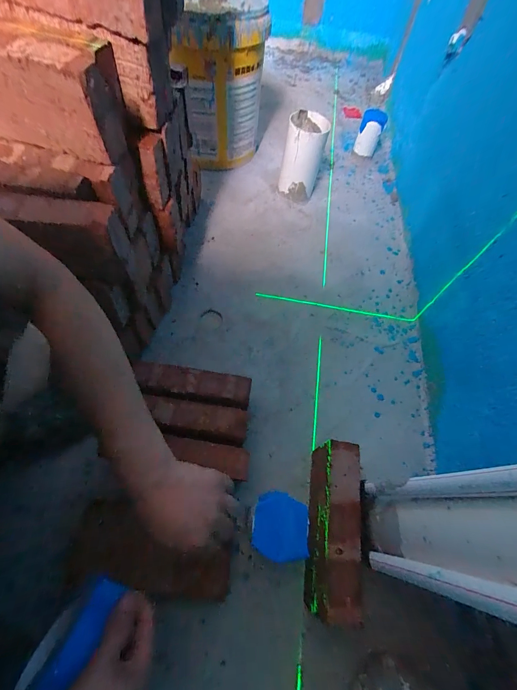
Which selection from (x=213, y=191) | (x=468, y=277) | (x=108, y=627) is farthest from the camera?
(x=213, y=191)

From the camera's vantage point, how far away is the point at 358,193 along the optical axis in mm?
954

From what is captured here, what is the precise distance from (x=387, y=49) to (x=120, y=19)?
175.2 cm

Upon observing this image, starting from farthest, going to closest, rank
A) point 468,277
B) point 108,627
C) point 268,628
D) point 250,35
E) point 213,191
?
point 213,191, point 250,35, point 468,277, point 268,628, point 108,627

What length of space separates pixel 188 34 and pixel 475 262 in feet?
2.49

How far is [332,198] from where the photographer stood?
93.1cm

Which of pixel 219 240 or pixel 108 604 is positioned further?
pixel 219 240

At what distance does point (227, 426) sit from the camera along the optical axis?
46.0cm

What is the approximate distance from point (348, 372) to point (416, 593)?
0.37m

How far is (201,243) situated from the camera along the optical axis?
80.2 centimetres

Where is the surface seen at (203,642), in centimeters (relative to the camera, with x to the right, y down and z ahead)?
(-7.6, 41.3, 40.5)

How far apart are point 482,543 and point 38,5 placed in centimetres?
73.6

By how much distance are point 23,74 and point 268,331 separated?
51.9 centimetres

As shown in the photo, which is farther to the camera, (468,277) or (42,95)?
(468,277)

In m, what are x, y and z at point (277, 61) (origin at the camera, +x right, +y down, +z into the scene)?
(0.093, -1.417, 1.460)

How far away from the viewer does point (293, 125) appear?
0.74 meters

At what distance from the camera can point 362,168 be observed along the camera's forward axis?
1020 millimetres

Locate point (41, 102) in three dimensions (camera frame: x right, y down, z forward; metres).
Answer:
(-0.255, -0.285, 0.342)

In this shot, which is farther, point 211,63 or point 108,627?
point 211,63

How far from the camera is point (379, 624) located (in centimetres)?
42.9

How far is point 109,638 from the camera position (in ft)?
0.94

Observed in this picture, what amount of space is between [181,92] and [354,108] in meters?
1.12

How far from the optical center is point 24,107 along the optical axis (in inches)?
14.03
